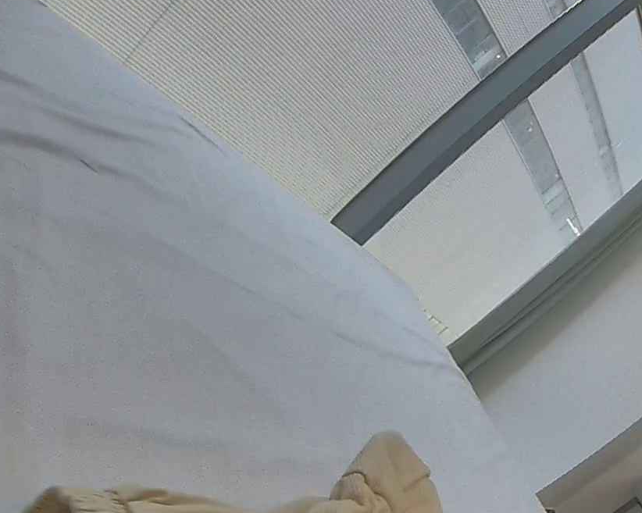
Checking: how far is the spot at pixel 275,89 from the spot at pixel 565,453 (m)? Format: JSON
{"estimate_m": 1.95}
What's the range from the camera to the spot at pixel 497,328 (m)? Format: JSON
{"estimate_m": 1.90}
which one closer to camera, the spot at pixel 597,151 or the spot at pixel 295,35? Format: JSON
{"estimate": "spot at pixel 295,35"}
